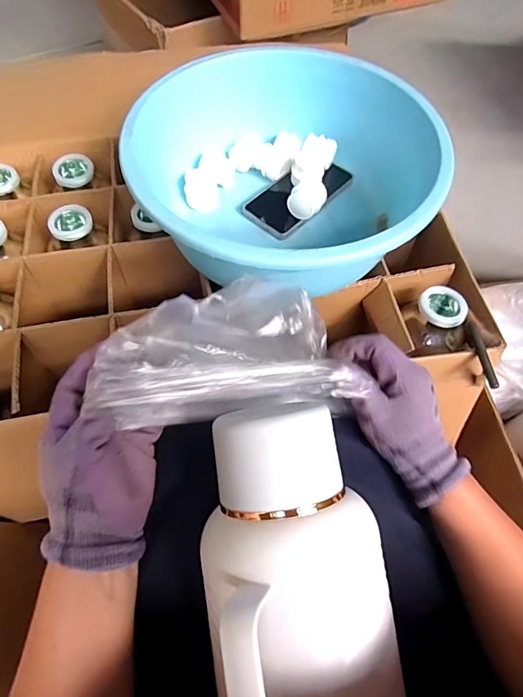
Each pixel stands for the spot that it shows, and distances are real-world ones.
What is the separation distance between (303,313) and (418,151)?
32.0 cm

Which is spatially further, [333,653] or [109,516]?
[109,516]

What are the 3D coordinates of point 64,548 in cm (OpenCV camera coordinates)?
(-12.5, 12.7, 28.1)

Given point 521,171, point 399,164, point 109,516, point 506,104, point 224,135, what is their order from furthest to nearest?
point 506,104
point 521,171
point 224,135
point 399,164
point 109,516

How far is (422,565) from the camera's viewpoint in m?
0.362

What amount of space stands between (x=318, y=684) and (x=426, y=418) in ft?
0.647

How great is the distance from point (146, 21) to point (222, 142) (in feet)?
1.885

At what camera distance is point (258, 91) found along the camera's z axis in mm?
605

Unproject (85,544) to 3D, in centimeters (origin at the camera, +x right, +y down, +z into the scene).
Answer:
(-11.2, 12.5, 28.3)

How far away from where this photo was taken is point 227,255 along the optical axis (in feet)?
1.378

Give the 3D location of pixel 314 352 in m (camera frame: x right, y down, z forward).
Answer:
(0.045, 0.003, 0.376)

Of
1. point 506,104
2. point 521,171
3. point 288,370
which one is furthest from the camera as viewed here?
point 506,104

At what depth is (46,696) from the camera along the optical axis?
27.3 cm

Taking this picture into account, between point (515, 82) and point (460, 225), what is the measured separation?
2.494 ft

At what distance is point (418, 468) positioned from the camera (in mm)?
359

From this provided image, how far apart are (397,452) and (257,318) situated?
0.157 m

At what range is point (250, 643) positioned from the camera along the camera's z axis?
0.752ft

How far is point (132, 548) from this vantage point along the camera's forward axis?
0.304 meters

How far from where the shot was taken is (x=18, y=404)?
1.563 feet

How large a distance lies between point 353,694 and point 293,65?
66.0 cm

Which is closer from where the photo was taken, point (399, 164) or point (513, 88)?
point (399, 164)

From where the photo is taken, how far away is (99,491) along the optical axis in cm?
29.1

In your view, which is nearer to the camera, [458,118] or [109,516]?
[109,516]
